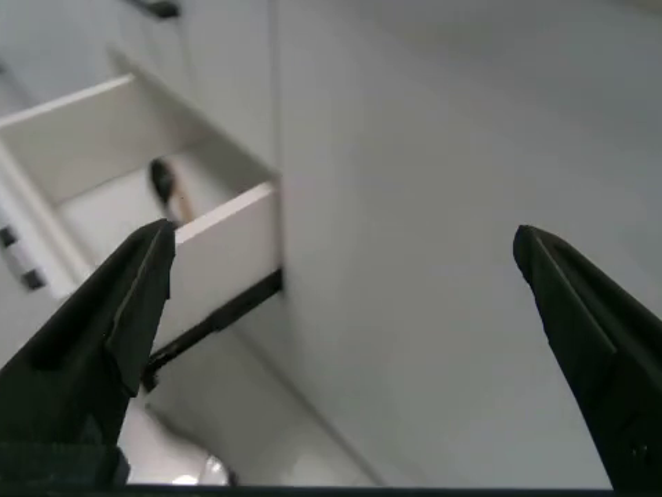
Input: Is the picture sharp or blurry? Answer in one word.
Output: Blurry
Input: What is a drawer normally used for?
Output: A drawer is normally used for storing things.
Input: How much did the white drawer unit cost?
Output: I can't tell its price from the photo.
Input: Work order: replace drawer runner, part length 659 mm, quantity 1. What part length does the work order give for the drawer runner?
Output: 659 mm
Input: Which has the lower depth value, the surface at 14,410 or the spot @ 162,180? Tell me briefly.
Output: That would be the surface at 14,410.
